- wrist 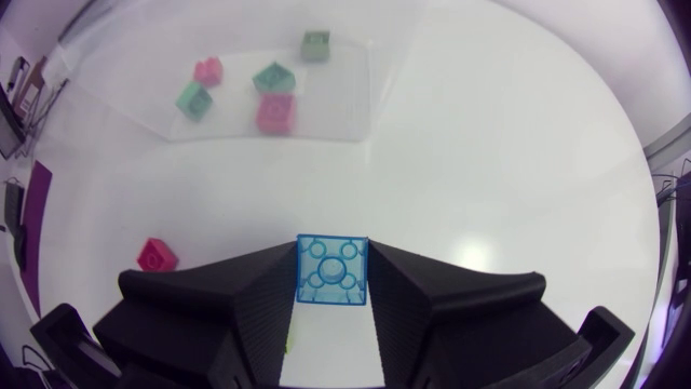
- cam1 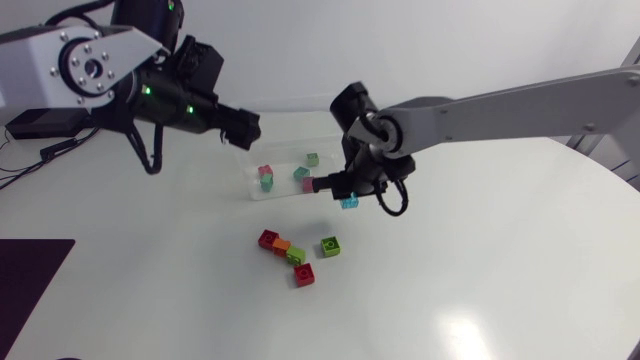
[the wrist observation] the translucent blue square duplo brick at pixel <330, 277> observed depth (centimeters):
9.7
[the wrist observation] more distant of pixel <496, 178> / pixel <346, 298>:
pixel <496, 178>
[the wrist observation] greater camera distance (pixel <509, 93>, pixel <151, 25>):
pixel <151, 25>
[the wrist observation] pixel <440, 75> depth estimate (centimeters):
24.8
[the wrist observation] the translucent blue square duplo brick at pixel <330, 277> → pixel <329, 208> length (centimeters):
10.9
